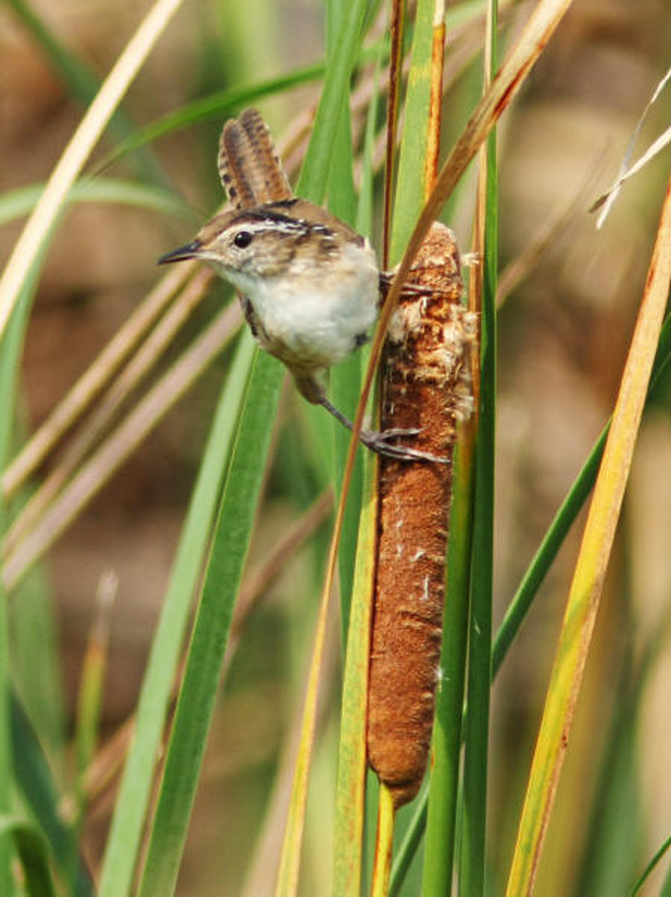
what's the real distance the marsh wren located at (290, 271) to the brown cattail spike located at (417, 515)
Answer:
It comes to 14.1 centimeters.
Need to know how long the brown cattail spike located at (417, 515) is before moving on.
Answer:
12.6 centimeters or so.
Camera-to-marsh wren located at (290, 271) range?
Answer:
Close to 52.3 centimeters.
Looking at the marsh wren located at (290, 271), how wide is it?
Answer:
Around 3.7 centimeters, I'd say.
Guess how far the brown cattail spike located at (417, 515) is from the lens.
Answer:
Approximately 40.2 centimeters.
